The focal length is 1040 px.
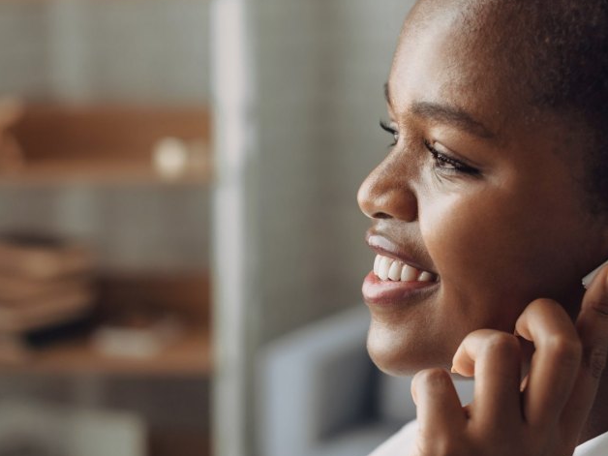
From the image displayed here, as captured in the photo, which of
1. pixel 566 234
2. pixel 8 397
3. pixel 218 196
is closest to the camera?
pixel 566 234

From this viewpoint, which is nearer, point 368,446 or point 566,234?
point 566,234

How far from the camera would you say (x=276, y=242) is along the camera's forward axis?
3.60 meters

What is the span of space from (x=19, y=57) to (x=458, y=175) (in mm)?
2851

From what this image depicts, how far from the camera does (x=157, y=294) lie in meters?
3.22

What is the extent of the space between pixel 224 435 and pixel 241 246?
0.54 m

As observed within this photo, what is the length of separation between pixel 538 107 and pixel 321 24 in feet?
10.1

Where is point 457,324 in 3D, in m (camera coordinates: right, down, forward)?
(0.10, 0.06, 0.69)

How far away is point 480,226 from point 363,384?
8.15 ft

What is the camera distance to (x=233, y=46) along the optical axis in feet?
8.98

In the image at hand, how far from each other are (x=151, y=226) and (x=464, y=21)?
2.75 meters

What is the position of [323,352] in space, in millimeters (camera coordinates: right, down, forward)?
(55, 347, 2907)

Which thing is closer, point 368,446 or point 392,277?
point 392,277

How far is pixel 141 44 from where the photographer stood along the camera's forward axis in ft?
10.8

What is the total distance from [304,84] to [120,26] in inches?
27.2

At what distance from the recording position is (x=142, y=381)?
11.3 feet

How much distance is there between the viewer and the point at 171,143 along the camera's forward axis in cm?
298

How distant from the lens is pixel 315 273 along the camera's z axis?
3.75 m

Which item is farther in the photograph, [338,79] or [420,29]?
[338,79]

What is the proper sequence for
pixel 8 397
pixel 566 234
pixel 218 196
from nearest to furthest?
pixel 566 234 → pixel 218 196 → pixel 8 397

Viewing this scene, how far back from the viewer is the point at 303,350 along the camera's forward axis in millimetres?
2914

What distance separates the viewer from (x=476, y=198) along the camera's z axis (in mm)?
659

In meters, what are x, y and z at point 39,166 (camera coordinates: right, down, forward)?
(-0.75, -0.18, 2.96)
